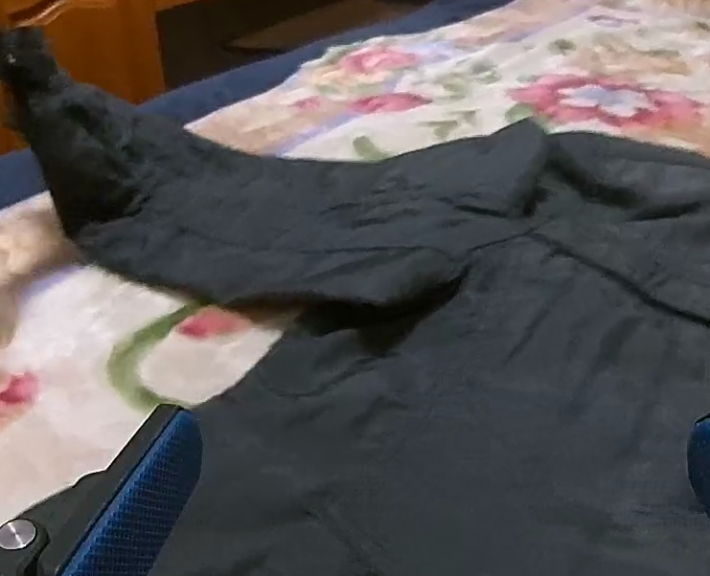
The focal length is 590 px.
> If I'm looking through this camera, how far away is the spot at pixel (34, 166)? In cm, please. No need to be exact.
54
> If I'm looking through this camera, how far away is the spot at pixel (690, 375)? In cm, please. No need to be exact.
23
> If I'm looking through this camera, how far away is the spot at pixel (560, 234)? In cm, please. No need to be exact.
31
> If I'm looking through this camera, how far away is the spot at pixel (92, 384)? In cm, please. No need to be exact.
29
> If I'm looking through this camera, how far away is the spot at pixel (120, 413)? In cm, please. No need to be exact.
27
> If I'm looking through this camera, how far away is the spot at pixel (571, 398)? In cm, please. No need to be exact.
23
